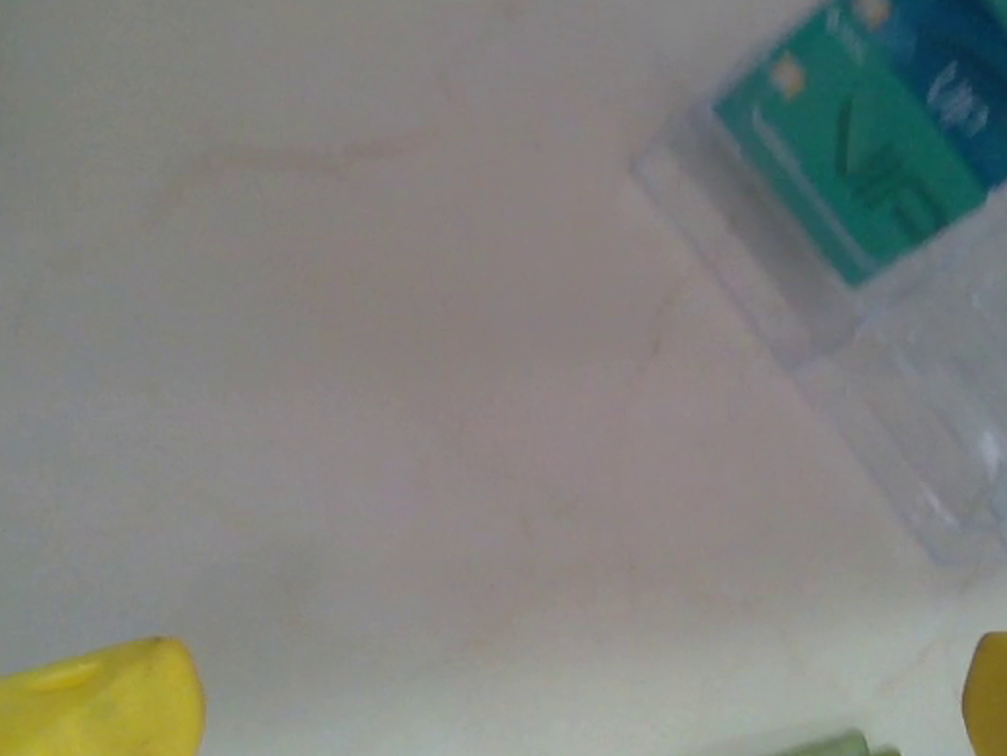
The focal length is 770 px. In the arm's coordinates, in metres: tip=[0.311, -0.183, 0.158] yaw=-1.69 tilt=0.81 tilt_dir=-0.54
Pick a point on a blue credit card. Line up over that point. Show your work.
Blue credit card: pixel (941, 39)
Spot straight below the gripper: (389, 636)
Error right in the image ≈ 0.152 m
Error up in the image ≈ 0.182 m
Image right, in the arm's axes = (cos(yaw), sin(yaw)) = (cos(-1.69), sin(-1.69)) = (-0.119, -0.993)
Image up, in the arm's axes = (-sin(yaw), cos(yaw)) = (0.993, -0.119)
Move = error right × image right + error up × image up = 0.152 × (-0.119, -0.993) + 0.182 × (0.993, -0.119) = (0.163, -0.173) m
Target = tip + move = (0.311, -0.183) + (0.163, -0.173) = (0.474, -0.356) m
Length of the move = √(0.163² + (-0.173)²) = 0.238 m
Already lined up (within 0.02 m)? 0.238 ≥ 0.02, so no
